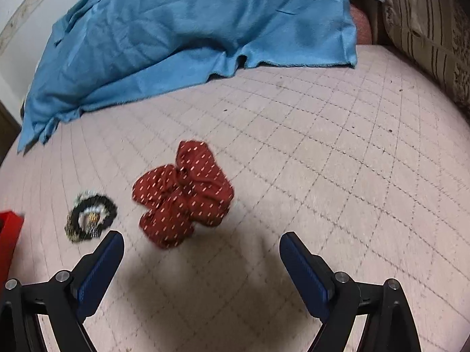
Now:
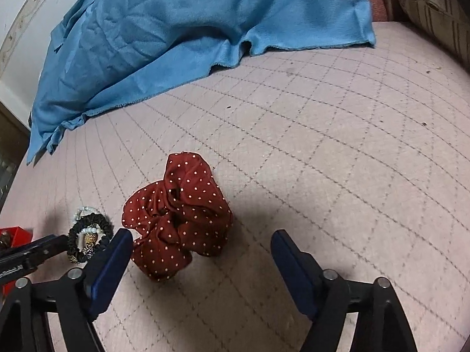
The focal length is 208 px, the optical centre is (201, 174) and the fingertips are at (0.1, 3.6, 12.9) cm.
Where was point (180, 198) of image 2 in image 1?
[189, 176]
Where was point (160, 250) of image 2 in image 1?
[172, 217]
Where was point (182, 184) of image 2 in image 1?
[191, 165]
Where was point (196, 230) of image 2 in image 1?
[203, 201]
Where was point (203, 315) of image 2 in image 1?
[207, 277]
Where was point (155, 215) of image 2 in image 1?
[163, 192]
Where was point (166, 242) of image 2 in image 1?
[178, 210]
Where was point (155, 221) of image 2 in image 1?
[164, 197]
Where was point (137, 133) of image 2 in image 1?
[139, 127]
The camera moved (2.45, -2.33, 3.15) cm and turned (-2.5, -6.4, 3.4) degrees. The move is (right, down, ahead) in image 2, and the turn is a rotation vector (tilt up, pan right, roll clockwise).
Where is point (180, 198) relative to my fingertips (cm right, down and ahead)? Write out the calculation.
Match in image 1: (189, 176)
Lens distortion: small
Without the rotation = (189, 176) rotated by (2.5, 6.4, -3.4) degrees = (212, 167)
Disparity in x = 212 - 180 = 32 px
Pixels from centre = 212 - 201 = 11 px
Depth = (focal length × move right - pixels from centre × move ahead) / disparity = (208 × 2.45 - 11 × 3.15) / 32 = (509.6 - 34.65) / 32 = 474.95 / 32 = 14.8 cm
Right of the camera = (x - centre x) × depth / focal length = (180 - 201) × 14.8 / 208 = -1.5 cm
Down from the camera = (y - centre y) × depth / focal length = (198 - 174) × 14.8 / 208 = 1.7 cm
From the fingertips = (right, down, depth) - fingertips = (-1.5, 1.7, 14.8) - (0.1, 3.6, 12.9) = (-1.6, -1.9, 1.9) cm
Is that point where the fingertips would close? no
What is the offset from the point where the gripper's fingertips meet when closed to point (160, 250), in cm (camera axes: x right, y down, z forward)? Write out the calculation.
Match in image 1: (172, 217)
Lens distortion: too large to triangulate
Depth by eye ≈ 13.0 cm
Right of the camera ≈ -2.7 cm
Down from the camera ≈ 5.1 cm
From the fingertips = (right, down, depth) - fingertips = (-2.7, 5.1, 13.0) - (0.1, 3.6, 12.9) = (-2.8, 1.5, 0.1) cm
Is that point where the fingertips would close? maybe
